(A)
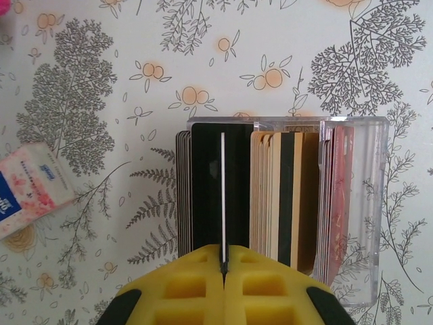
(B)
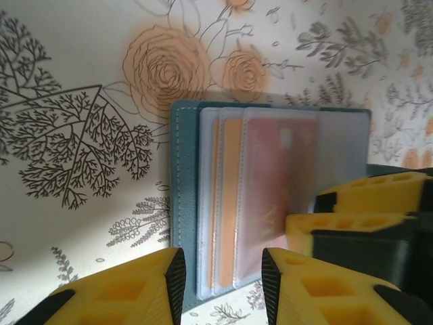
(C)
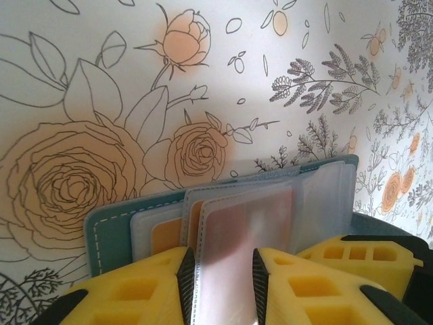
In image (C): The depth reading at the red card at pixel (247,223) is 111mm.
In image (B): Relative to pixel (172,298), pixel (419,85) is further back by 171mm.
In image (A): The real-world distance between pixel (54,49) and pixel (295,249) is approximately 230mm.
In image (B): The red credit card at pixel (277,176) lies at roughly 143mm from the camera.
